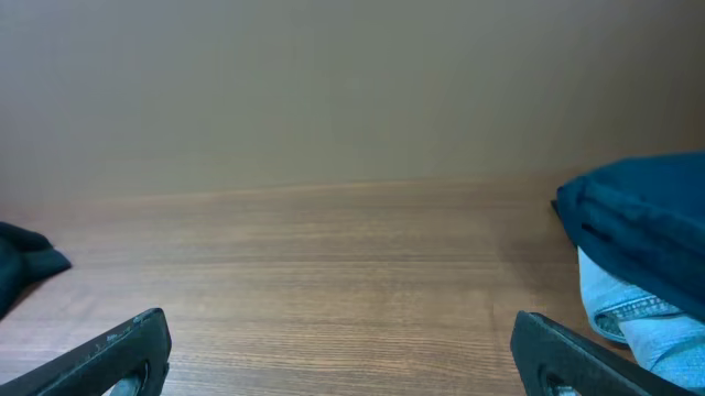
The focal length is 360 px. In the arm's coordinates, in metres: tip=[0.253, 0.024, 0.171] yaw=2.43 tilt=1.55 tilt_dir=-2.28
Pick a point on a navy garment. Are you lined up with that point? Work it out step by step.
Navy garment: at (632, 204)
Where the gripper would land, going straight down: below the picture
Offset right in the picture: about 0.219 m
Offset up in the picture: about 0.182 m
Picture right, in the arm's axes = (cos(yaw), sin(yaw)) = (cos(2.43), sin(2.43)) = (-0.757, 0.653)
Picture up, in the arm's axes = (-sin(yaw), cos(yaw)) = (-0.653, -0.757)
Move = offset right * picture right + offset up * picture up = 0.219 * (-0.757, 0.653) + 0.182 * (-0.653, -0.757) = (-0.285, 0.005) m
Goal = tip + move = (0.253, 0.024) + (-0.285, 0.005) = (-0.032, 0.029) m
Distance to move = sqrt((-0.285)^2 + 0.005^2) = 0.285 m
Lined up (within 0.02 m)? 0.285 >= 0.02, so no
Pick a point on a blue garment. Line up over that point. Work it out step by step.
Blue garment: at (632, 317)
Where the gripper would land, going straight down: below the picture
Offset right in the picture: about 0.192 m
Offset up in the picture: about 0.125 m
Picture right, in the arm's axes = (cos(yaw), sin(yaw)) = (cos(2.43), sin(2.43)) = (-0.757, 0.653)
Picture up, in the arm's axes = (-sin(yaw), cos(yaw)) = (-0.653, -0.757)
Move = offset right * picture right + offset up * picture up = 0.192 * (-0.757, 0.653) + 0.125 * (-0.653, -0.757) = (-0.227, 0.031) m
Goal = tip + move = (0.253, 0.024) + (-0.227, 0.031) = (0.026, 0.055) m
Distance to move = sqrt((-0.227)^2 + 0.031^2) = 0.229 m
Already lined up (within 0.02 m)? 0.229 >= 0.02, so no
